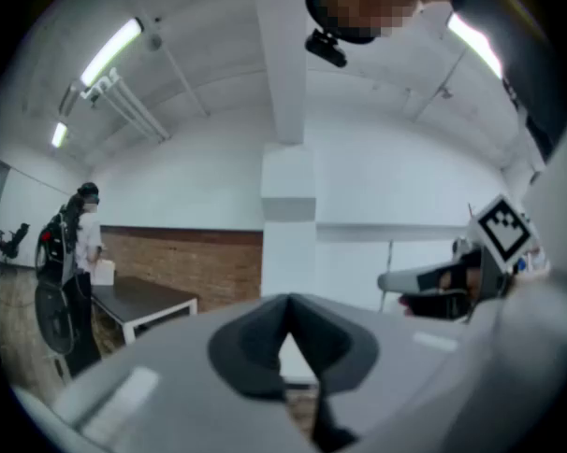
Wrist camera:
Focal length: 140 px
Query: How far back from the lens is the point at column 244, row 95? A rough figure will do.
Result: The z-distance from the camera to the point at column 244, row 95 is 139 centimeters.
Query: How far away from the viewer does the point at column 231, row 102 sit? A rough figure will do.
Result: The point at column 231, row 102 has a depth from the camera of 146 centimeters.
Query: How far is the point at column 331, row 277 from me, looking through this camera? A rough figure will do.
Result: Seen from the camera, the point at column 331, row 277 lies at a depth of 114 centimeters.
